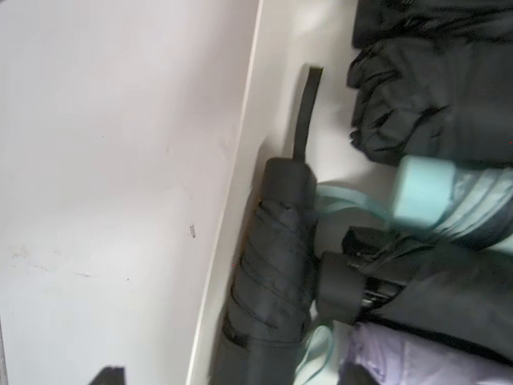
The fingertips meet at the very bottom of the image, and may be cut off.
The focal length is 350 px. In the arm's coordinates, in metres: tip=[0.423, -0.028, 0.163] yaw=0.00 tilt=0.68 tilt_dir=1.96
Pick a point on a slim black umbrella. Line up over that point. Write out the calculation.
Slim black umbrella: at (266, 304)
Where the gripper would land: (285, 312)
Offset right in the picture ≈ -0.009 m
Offset up in the picture ≈ 0.004 m
Picture right, in the arm's axes = (cos(yaw), sin(yaw)) = (cos(0.00), sin(0.00)) = (1.000, 0.000)
Picture up, in the arm's axes = (-sin(yaw), cos(yaw)) = (0.000, 1.000)
Move = offset right × picture right + offset up × picture up = -0.009 × (1.000, 0.000) + 0.004 × (0.000, 1.000) = (-0.009, 0.004) m
New position = tip + move = (0.423, -0.028) + (-0.009, 0.004) = (0.414, -0.024) m
Length of the move = √((-0.009)² + 0.004²) = 0.010 m
Lined up already (within 0.02 m)? 0.010 < 0.02, so yes
